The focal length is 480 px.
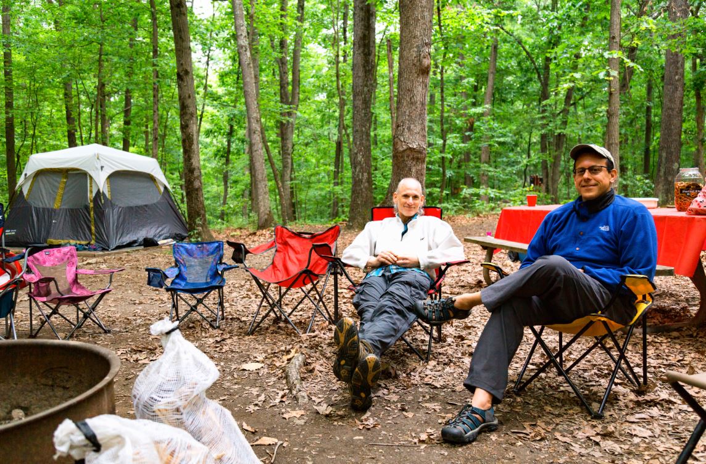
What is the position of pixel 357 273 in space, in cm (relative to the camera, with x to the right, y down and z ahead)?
(5, 49, 565)

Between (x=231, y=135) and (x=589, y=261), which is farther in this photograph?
(x=231, y=135)

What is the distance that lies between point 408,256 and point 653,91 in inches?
662

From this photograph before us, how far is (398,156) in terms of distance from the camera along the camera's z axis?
456cm

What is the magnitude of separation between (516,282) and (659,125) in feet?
54.8

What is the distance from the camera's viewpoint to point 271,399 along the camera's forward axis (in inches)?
101

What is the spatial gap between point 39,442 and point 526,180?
64.5 feet

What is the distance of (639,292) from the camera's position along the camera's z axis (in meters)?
2.18

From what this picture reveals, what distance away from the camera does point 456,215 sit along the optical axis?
35.6ft

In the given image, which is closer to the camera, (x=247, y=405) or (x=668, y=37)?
(x=247, y=405)

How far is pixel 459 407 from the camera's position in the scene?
240 centimetres

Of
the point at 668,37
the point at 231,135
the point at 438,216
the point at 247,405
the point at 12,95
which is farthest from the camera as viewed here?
the point at 231,135

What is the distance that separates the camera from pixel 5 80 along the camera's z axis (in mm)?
10484

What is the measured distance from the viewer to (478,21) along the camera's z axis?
27.4ft

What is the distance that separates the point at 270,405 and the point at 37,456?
4.72ft

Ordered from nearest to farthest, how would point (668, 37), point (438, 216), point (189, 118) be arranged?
1. point (438, 216)
2. point (189, 118)
3. point (668, 37)

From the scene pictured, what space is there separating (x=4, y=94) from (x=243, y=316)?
1038 cm

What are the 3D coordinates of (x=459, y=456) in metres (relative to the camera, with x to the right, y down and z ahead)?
(0.44, 0.92, 1.95)

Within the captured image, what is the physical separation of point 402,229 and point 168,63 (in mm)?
9427

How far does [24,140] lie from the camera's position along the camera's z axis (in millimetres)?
13219

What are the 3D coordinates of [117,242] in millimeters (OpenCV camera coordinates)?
(-3960, 171, 8000)

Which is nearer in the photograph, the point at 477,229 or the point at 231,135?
the point at 477,229

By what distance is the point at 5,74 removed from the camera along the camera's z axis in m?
10.7
